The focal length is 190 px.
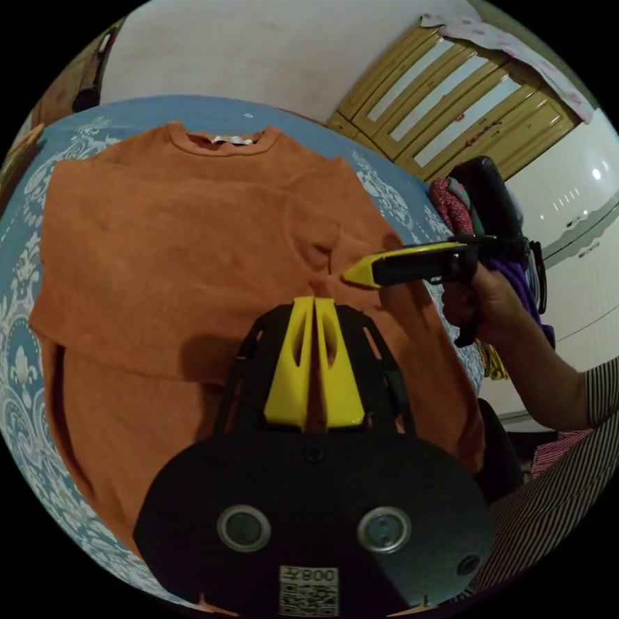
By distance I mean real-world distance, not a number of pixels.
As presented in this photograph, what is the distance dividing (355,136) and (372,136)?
263mm

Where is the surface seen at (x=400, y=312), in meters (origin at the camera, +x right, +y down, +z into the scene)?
(0.174, 0.006, 0.349)

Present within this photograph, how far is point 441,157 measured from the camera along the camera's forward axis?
3.840 feet

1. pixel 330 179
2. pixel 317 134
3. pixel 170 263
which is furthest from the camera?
pixel 317 134

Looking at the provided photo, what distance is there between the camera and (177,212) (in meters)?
0.20

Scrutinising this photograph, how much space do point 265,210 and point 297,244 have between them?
72mm

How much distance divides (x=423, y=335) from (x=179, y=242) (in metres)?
0.45

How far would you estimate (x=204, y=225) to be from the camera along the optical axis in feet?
0.69

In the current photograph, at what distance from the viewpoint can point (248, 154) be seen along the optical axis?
299 millimetres

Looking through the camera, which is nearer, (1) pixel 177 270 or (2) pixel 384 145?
(1) pixel 177 270

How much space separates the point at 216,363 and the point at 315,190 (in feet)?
1.17

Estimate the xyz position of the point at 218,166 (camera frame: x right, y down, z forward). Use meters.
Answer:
(-0.160, -0.245, 0.260)

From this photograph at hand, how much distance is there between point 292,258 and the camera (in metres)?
0.25

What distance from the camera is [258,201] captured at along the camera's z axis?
0.26 meters

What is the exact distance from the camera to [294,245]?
0.26 m

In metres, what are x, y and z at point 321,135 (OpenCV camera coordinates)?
(0.041, -0.683, 0.580)

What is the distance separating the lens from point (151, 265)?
0.17 metres

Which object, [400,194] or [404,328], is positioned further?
[400,194]

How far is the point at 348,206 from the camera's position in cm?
38.2

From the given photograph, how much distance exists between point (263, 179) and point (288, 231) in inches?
5.59

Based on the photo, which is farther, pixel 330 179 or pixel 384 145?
pixel 384 145

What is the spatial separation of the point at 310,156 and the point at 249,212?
30.1 cm

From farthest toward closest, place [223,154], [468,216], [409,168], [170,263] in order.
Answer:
[409,168], [468,216], [223,154], [170,263]
